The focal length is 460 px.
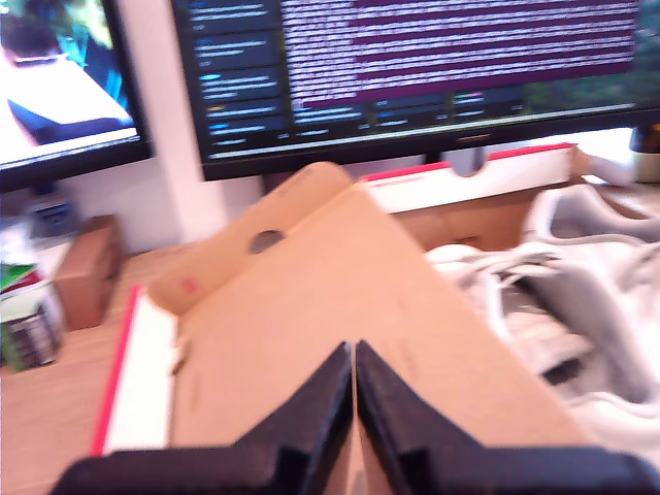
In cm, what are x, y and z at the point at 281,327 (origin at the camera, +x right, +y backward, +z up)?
(-4.1, -31.5, -4.8)

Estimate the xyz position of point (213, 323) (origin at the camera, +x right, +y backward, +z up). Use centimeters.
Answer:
(-10.5, -38.2, -5.4)

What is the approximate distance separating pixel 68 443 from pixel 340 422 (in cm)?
29.4

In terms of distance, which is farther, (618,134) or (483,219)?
(618,134)

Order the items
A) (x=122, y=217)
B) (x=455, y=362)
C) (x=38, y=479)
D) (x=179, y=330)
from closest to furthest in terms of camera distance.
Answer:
(x=455, y=362) → (x=38, y=479) → (x=179, y=330) → (x=122, y=217)

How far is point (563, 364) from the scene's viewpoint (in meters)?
0.28

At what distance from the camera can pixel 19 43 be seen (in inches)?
15.50

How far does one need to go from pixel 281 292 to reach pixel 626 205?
29.6 cm

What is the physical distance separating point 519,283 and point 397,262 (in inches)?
3.93

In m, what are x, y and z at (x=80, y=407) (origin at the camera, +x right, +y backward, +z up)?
(-0.191, -0.344, -0.111)

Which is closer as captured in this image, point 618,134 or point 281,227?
point 281,227

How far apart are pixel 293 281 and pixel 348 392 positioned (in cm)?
24.4

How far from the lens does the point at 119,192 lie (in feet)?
1.80

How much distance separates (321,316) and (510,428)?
14.8 cm

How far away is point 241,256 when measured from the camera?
0.42m

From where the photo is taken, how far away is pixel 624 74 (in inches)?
19.13

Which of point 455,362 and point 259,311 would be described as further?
point 259,311

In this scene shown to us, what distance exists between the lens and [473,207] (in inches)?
17.46

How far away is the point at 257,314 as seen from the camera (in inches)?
13.72

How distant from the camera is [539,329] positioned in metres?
0.29

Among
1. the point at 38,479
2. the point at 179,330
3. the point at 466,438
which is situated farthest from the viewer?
the point at 179,330

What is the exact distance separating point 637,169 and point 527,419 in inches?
24.43

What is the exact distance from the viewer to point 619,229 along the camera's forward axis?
0.38m
